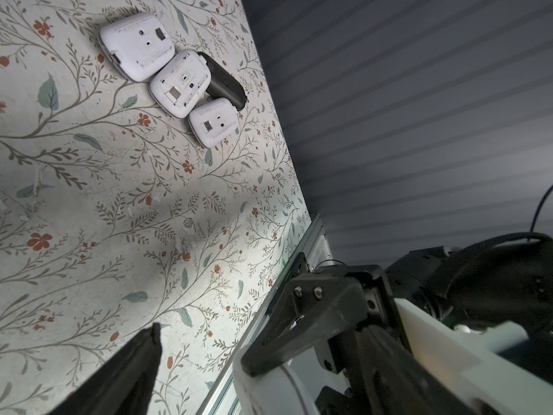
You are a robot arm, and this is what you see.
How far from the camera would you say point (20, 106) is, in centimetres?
about 17.0 cm
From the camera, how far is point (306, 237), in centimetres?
about 62.6 cm
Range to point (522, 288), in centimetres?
about 15.2 cm
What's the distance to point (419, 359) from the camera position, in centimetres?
about 13.7 cm
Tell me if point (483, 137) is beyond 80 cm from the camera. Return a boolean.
false
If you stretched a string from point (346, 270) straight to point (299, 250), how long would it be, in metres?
about 0.409 m
